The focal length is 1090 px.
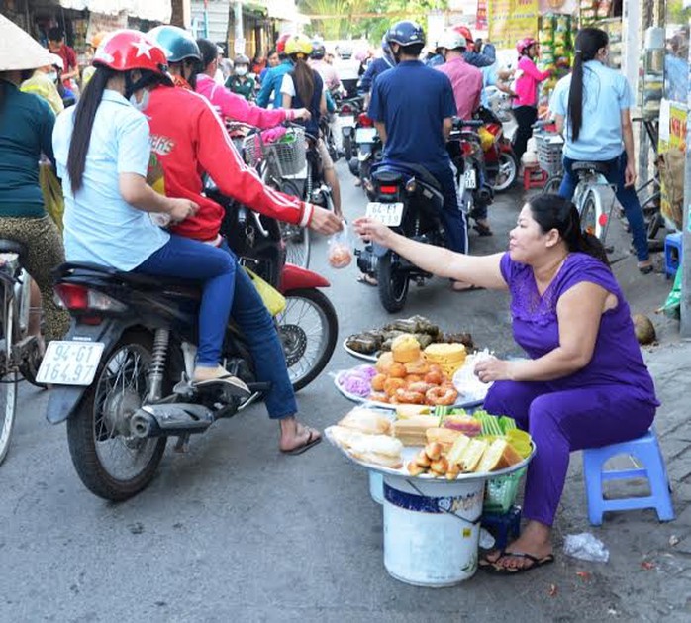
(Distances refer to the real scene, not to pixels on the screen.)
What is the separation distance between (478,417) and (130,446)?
161 centimetres

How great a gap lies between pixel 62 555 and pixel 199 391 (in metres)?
0.95

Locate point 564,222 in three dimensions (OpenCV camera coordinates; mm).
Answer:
(847, -344, 4203)

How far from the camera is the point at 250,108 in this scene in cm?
820

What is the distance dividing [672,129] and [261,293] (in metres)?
4.40

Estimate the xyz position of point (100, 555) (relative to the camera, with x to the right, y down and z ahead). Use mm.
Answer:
(-963, 957, 4277)

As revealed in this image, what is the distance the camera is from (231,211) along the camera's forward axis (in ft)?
19.6

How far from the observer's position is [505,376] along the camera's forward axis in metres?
4.23

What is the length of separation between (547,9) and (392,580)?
1233cm

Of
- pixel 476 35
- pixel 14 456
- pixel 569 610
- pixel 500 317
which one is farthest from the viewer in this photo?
pixel 476 35

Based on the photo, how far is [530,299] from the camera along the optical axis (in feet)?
14.3

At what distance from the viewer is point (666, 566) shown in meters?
4.00

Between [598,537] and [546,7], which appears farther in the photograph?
[546,7]

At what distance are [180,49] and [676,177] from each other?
4217 millimetres

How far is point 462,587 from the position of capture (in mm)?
3918

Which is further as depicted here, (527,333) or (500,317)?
(500,317)

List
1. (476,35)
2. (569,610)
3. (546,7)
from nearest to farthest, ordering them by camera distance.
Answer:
(569,610), (546,7), (476,35)

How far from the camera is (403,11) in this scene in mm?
61406

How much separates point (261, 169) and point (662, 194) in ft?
10.7

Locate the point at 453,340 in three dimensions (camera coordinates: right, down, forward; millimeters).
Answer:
(548, 145, 5504)

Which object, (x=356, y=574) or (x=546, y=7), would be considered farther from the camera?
(x=546, y=7)

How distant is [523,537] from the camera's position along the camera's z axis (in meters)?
4.05

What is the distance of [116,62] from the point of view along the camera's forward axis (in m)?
4.48
